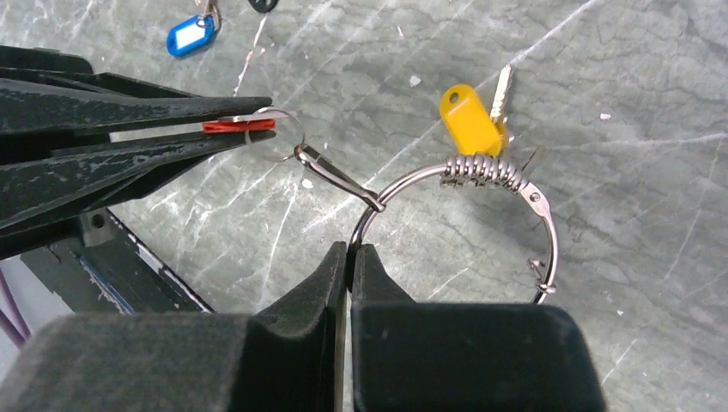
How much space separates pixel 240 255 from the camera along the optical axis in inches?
10.91

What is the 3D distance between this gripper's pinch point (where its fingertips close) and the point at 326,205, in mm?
98

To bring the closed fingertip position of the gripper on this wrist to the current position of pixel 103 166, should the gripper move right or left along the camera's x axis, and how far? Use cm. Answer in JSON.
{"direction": "left", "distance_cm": 7.3}

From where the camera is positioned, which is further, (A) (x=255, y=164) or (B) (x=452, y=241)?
(A) (x=255, y=164)

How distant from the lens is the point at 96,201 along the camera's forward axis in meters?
0.14

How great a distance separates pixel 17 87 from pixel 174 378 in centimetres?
11.3

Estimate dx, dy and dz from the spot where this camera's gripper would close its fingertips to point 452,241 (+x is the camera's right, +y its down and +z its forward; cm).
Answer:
(5.2, 0.3, 6.2)

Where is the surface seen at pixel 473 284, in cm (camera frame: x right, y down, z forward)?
(5.8, 4.5, 20.9)

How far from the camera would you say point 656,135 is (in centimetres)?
16.9

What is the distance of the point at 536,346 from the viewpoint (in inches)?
1.25

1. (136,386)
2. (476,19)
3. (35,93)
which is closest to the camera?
(136,386)

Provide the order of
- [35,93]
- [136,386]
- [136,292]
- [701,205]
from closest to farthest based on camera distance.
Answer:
[136,386], [35,93], [701,205], [136,292]

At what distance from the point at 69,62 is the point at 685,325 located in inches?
11.30

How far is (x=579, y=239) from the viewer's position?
0.19 metres

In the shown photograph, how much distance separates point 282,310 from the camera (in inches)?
3.18

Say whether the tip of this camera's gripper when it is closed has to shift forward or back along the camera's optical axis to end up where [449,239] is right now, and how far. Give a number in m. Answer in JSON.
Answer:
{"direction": "forward", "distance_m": 0.063}

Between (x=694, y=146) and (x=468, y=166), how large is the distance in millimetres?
116

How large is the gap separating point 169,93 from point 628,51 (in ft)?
0.66

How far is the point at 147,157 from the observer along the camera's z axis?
4.48 inches

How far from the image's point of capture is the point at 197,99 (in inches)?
4.65

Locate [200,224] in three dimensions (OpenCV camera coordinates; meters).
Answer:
(-0.133, 0.016, 0.291)

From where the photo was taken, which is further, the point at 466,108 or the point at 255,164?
the point at 255,164

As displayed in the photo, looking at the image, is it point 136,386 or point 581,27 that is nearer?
point 136,386

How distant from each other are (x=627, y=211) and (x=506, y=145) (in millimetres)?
65

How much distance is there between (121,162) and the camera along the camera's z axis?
111mm

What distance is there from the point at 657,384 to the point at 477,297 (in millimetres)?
91

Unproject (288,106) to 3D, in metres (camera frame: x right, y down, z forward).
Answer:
(-0.055, -0.065, 0.248)
